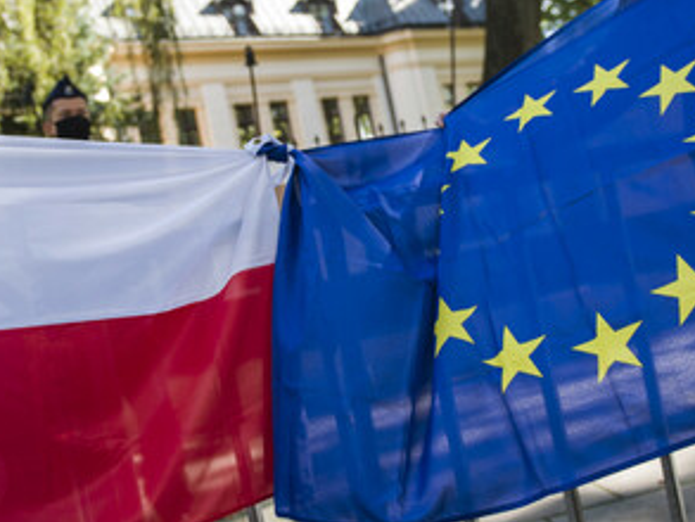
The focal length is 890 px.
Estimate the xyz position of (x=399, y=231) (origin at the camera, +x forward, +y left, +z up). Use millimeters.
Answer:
(2468, -141, 83)

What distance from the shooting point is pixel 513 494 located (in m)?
2.21

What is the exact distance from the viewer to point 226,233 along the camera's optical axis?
2411 mm

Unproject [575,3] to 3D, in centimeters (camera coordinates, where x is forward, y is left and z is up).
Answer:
(2435, -616, 700)

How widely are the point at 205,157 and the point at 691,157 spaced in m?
1.26

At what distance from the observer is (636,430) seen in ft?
7.11

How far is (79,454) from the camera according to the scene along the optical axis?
2.11m

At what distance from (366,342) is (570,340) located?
1.67 ft

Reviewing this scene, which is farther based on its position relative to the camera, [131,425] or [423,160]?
[423,160]

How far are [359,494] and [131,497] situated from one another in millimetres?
558

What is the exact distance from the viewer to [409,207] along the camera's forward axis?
2507mm

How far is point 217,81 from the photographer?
4001 cm

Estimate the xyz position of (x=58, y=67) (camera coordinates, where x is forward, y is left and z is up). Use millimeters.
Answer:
(17921, 5975, 3989)

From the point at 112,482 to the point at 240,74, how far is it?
39.7 metres

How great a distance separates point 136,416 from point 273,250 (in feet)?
1.89

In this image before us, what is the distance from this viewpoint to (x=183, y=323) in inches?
90.0

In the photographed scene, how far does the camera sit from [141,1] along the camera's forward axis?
686 inches

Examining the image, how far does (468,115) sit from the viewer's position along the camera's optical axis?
8.58ft

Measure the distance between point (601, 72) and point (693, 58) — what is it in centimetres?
23
